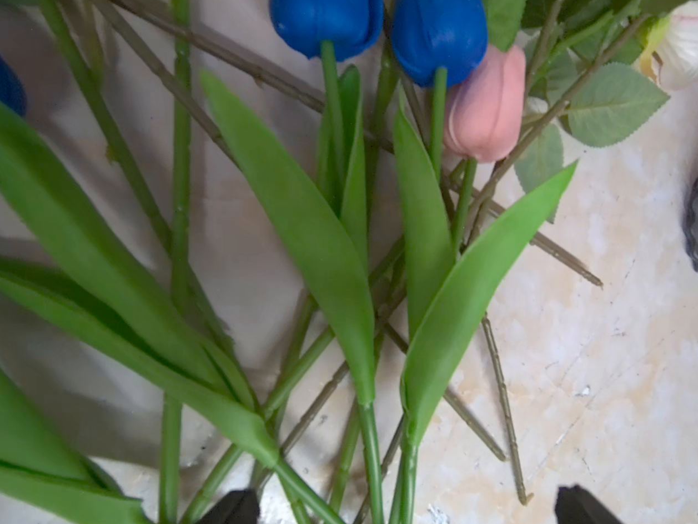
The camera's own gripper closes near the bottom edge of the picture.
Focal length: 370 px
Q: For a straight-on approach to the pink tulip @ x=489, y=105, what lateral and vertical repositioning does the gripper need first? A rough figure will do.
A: 3cm right and 8cm up
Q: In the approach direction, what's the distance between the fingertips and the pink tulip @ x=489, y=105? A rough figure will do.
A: 10cm
